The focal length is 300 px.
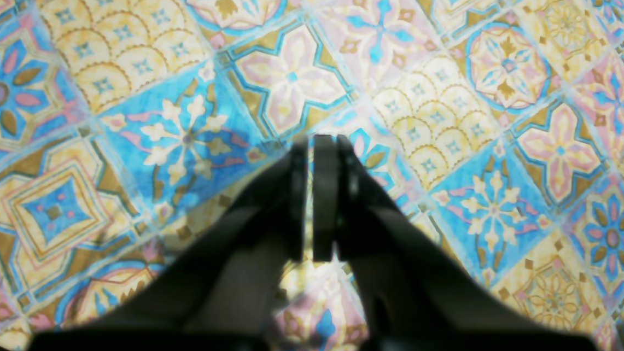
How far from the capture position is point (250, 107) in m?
0.225

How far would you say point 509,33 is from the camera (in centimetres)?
27.1

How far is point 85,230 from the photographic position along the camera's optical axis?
0.197 meters

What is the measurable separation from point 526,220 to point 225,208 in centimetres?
24.6

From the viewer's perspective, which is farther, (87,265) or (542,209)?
(542,209)

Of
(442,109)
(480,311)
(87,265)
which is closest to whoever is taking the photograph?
(480,311)

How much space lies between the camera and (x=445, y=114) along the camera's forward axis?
0.816 ft

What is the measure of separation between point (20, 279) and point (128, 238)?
67 mm

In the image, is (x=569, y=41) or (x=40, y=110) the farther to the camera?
(x=569, y=41)

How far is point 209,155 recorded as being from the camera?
216 millimetres

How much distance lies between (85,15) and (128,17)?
0.093 ft

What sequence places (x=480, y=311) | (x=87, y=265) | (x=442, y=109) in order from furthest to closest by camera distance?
1. (x=442, y=109)
2. (x=87, y=265)
3. (x=480, y=311)

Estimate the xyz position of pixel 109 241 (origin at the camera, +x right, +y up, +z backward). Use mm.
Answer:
(-133, -44, -198)

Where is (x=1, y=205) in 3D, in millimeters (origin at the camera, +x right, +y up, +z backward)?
(-199, -19, -193)

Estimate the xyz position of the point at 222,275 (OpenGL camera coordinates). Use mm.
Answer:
(-18, -20, -61)

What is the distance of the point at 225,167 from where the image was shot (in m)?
0.217

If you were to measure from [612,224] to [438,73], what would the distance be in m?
0.212

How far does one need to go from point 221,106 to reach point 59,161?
111mm

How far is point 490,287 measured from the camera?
23.1cm

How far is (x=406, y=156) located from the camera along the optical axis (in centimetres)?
23.8

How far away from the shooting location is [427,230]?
23.1 centimetres

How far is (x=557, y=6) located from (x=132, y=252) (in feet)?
1.428

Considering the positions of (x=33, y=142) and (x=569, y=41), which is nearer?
(x=33, y=142)
